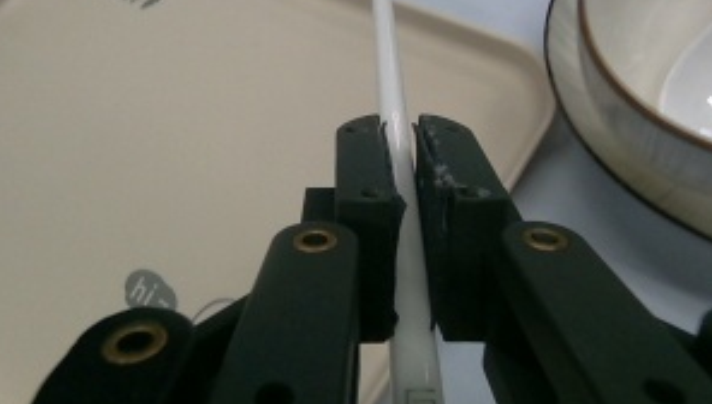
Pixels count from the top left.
**Seen from the camera, which is farther off, the spot at pixel 280,321 or the spot at pixel 15,284?**
the spot at pixel 15,284

**What's the z-distance of the spot at pixel 402,335 from the camera (centimetres)?**
about 8.8 centimeters

**camera to the spot at pixel 624,198 distance pls
In centimetres, please.**
about 19.5 centimeters

**Distance of the spot at pixel 292,140 from the lens (centimetres)?**
about 24.6 centimeters

